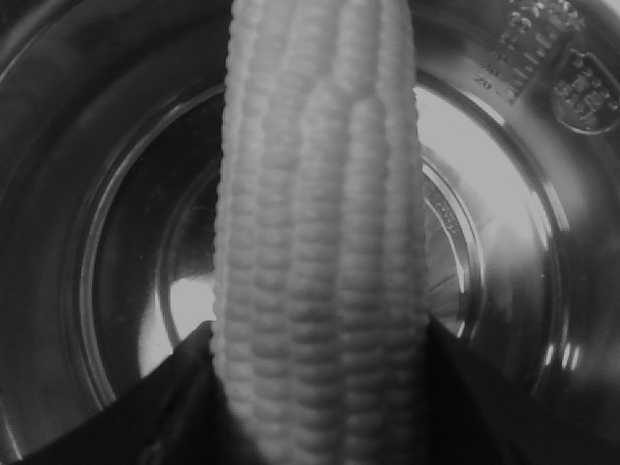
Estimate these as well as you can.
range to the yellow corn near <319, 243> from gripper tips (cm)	4.4
